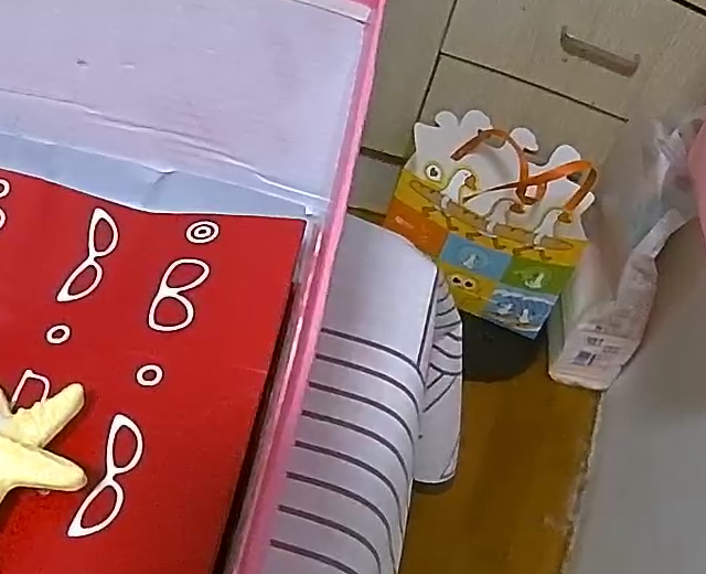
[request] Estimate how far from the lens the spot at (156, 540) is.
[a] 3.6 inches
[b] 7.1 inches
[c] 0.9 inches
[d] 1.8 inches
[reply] b
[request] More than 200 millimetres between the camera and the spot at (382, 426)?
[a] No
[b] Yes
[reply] b
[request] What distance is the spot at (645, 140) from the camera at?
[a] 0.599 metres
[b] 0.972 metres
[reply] b
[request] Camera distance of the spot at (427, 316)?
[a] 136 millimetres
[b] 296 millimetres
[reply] b
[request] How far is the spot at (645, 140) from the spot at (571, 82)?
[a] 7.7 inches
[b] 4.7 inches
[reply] b
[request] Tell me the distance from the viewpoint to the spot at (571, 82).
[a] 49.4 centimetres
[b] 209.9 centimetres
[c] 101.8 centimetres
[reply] c
